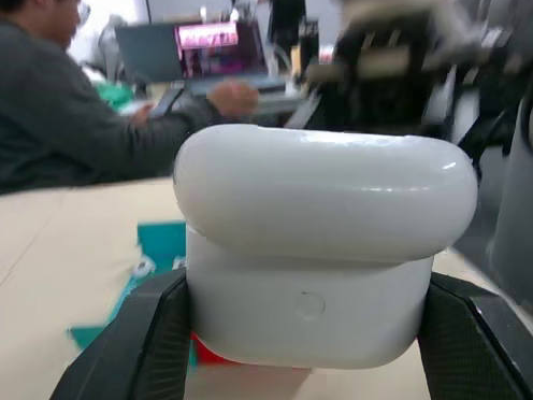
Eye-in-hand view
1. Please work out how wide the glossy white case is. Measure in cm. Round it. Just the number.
5
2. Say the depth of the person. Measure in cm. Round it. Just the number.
83
